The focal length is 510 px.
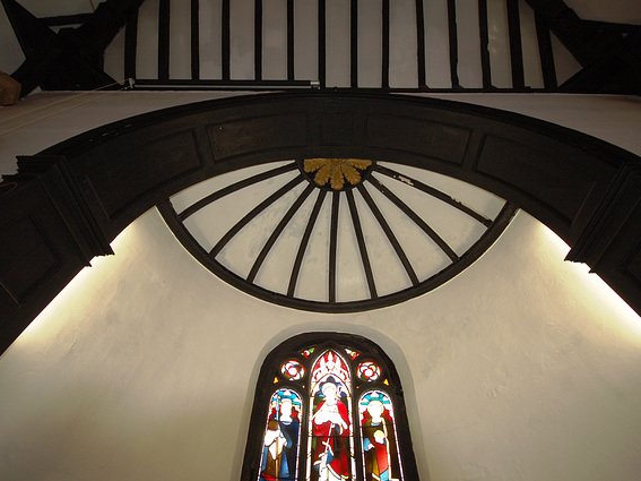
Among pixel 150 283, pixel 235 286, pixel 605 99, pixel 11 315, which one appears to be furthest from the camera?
pixel 235 286

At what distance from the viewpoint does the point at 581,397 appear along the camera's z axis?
16.0 ft

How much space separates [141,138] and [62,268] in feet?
4.26

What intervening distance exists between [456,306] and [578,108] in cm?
310

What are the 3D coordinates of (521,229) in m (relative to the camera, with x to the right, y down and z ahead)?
(2.51, -0.14, 6.23)

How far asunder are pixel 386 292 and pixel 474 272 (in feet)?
4.65

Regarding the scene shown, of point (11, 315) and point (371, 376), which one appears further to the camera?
point (371, 376)

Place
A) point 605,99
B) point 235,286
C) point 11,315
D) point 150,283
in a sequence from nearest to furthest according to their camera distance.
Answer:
1. point 11,315
2. point 605,99
3. point 150,283
4. point 235,286

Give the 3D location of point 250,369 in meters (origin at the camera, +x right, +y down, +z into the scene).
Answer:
(-0.94, 1.74, 6.84)

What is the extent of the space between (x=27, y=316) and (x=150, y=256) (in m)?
3.05

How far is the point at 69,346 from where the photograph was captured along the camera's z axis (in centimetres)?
490

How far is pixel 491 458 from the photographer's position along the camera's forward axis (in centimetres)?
539

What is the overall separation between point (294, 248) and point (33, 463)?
14.3 feet

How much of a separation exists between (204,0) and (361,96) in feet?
7.86

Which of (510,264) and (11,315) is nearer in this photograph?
(11,315)

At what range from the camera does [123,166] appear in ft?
13.6

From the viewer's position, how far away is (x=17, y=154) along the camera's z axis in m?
3.83

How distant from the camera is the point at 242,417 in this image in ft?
20.7

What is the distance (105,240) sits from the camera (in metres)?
3.83

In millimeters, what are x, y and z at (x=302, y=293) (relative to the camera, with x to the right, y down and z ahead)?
(-277, 820, 7806)

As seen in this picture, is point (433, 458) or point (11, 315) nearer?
point (11, 315)

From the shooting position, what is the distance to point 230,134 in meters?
4.78

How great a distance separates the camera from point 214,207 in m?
7.15
